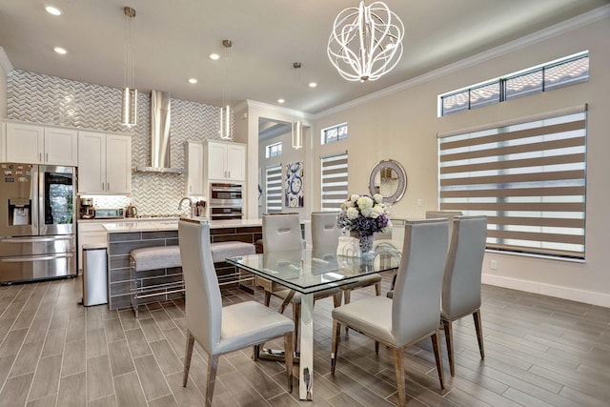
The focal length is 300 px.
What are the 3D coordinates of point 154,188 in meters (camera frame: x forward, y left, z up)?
(5.93, 2.95, 0.30)

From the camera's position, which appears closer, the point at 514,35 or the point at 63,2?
the point at 63,2

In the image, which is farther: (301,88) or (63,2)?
(301,88)

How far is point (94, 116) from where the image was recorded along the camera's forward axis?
5.37 m

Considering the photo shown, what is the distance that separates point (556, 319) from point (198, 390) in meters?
3.32

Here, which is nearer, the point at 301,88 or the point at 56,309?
the point at 56,309

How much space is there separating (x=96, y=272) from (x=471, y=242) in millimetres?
3738

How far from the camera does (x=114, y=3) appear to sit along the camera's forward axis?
3119 mm

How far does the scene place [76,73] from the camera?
16.0ft

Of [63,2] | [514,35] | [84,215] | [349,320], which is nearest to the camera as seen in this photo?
[349,320]

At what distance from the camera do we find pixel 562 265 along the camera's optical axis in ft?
11.8

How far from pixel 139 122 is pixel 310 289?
5535 millimetres

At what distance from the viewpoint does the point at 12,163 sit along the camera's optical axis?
13.9 ft

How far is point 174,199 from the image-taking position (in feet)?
20.1

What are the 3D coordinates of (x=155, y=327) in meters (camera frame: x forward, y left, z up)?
(2.83, 1.40, -1.16)

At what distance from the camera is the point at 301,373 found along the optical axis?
1795 millimetres

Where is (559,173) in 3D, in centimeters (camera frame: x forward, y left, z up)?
(365, -307, 36)

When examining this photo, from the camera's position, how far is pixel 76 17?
11.0 feet

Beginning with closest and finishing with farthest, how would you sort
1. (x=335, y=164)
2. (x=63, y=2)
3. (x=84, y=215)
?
1. (x=63, y=2)
2. (x=84, y=215)
3. (x=335, y=164)

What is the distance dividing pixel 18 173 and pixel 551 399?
6.21m

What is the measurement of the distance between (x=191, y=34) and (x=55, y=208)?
3230 mm

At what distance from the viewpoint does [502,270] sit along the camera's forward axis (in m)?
4.14

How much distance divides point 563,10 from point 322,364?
4389 millimetres
